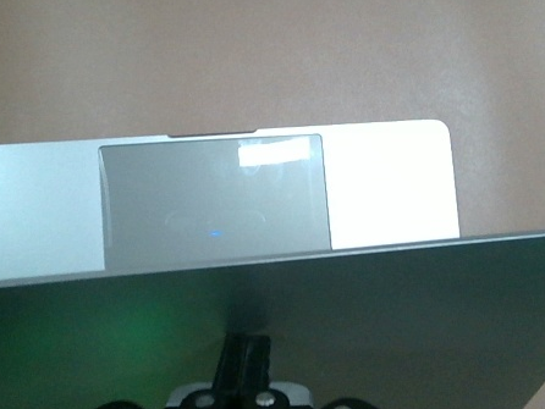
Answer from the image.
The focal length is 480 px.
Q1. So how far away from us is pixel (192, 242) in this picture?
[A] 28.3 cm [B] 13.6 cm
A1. A

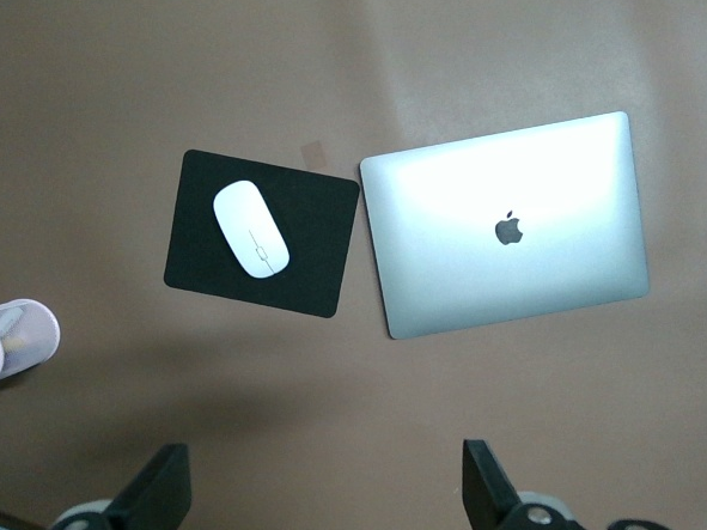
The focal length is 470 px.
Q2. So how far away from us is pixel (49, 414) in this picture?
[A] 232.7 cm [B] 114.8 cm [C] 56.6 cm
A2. C

